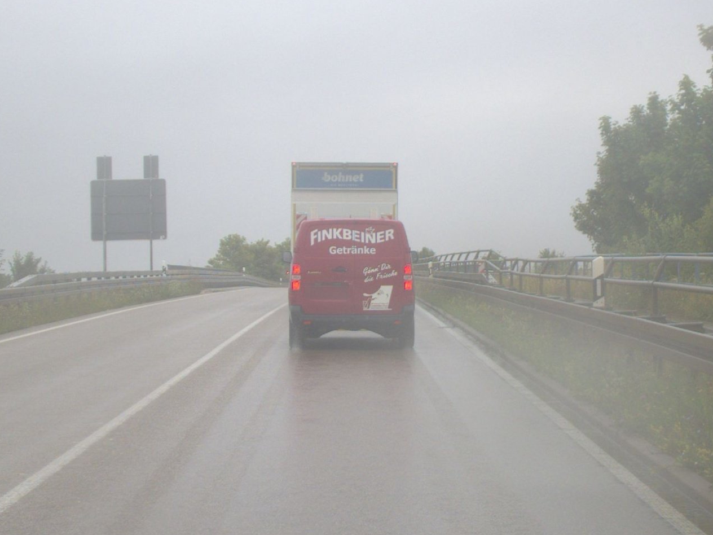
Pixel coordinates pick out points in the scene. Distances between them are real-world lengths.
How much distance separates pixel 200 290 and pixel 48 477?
56061 mm

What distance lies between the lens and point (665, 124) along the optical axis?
62.0 m

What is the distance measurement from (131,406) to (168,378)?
287 cm

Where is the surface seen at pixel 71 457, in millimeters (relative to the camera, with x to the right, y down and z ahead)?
(-1961, 1303, 13333)

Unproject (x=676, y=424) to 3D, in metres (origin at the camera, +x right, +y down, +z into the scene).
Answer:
(2.35, 1.14, 14.24)

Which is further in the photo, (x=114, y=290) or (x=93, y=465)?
(x=114, y=290)

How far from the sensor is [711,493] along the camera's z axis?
1143cm

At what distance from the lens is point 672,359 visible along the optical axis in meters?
19.0

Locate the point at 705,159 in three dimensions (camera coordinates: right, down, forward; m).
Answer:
(9.08, -2.78, 50.21)

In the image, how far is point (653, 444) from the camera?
44.9 feet

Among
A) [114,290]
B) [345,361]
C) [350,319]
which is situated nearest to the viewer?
[345,361]

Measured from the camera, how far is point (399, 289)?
2734 centimetres

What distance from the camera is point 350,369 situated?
89.8 feet

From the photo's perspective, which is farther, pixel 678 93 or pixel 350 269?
pixel 678 93

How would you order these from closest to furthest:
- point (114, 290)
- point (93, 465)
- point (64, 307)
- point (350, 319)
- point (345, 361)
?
point (93, 465) < point (345, 361) < point (350, 319) < point (64, 307) < point (114, 290)

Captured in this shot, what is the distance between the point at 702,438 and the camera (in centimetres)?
1302

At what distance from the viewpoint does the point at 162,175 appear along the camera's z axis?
76908 mm

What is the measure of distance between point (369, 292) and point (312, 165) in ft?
60.6

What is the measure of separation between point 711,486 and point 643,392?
15.8ft

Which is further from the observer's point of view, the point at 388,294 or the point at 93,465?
the point at 388,294

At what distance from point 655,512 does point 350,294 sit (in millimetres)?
16561

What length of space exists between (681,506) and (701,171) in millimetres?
39610

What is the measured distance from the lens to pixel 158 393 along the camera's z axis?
19468mm
